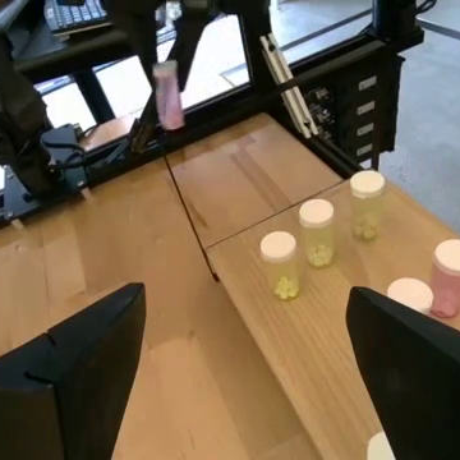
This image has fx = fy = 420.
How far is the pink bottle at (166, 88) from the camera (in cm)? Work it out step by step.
Actual size ≈ 7.1 cm
Edge pixels: (163, 62), (172, 129)
Apparent size = √((172 - 163)² + (129 - 62)²) = 68 px
Depth = focal length × actual size / apparent size = 420 × 7.1 / 68 = 43.9 cm
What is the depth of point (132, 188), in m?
0.603
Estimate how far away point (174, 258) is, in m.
0.482
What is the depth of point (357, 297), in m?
0.102
